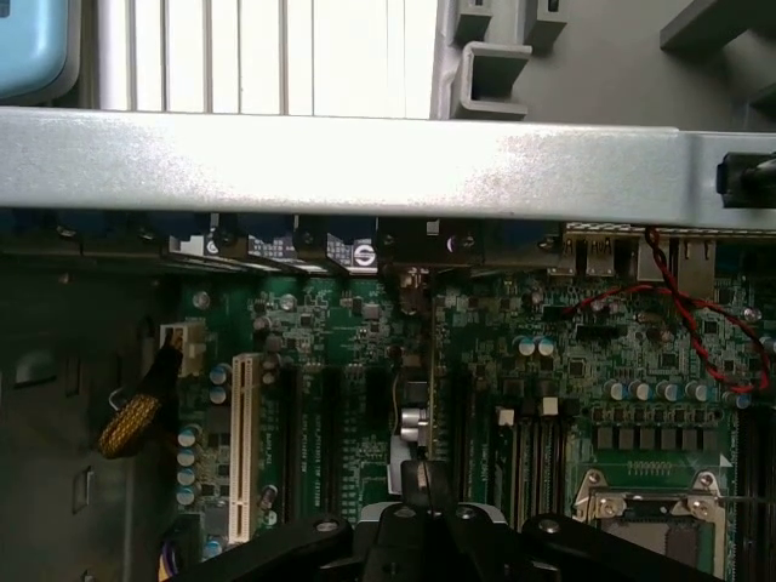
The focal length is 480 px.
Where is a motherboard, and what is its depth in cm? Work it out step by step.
Pixel: (591, 417)
Endpoints: (179, 408), (741, 430)
Span in pixels = √((741 − 179)² + (430 − 408)²) = 562 px
Physical span ≈ 27.6 cm
Distance = focal length × physical span / span in pixels = 480 × 27.6 / 562 = 23.6 cm
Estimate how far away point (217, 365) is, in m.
0.23
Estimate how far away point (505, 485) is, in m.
0.23
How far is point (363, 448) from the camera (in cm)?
23.1
